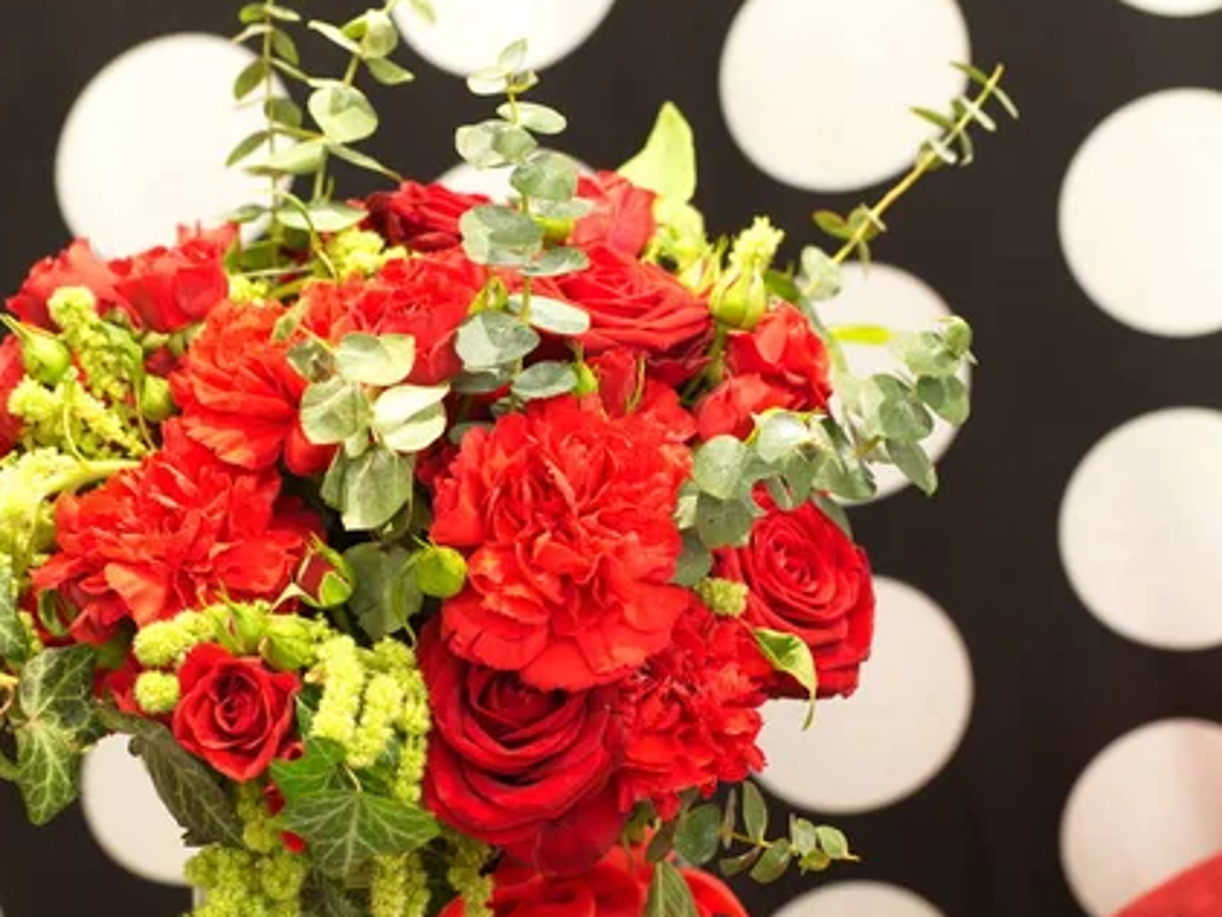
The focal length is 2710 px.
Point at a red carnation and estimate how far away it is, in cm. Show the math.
Position in the image: (172, 541)
Edges: (33, 578), (306, 509)
Span in pixels = sqrt((306 - 33)**2 + (578 - 509)**2) = 282 px
Real span ~ 6.7 cm
Distance from the camera = focal length * real span / span in pixels = 2710 * 6.7 / 282 = 64.4 cm
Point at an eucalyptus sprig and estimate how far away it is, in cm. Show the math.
Position in the image: (927, 158)
Edges: (834, 259), (1002, 68)
Span in pixels = sqrt((1002 - 834)**2 + (259 - 68)**2) = 254 px
Real span ~ 7.1 cm
Distance from the camera = focal length * real span / span in pixels = 2710 * 7.1 / 254 = 75.8 cm
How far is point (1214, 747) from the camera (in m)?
0.929
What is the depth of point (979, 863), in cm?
94.3
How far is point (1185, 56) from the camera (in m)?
0.903
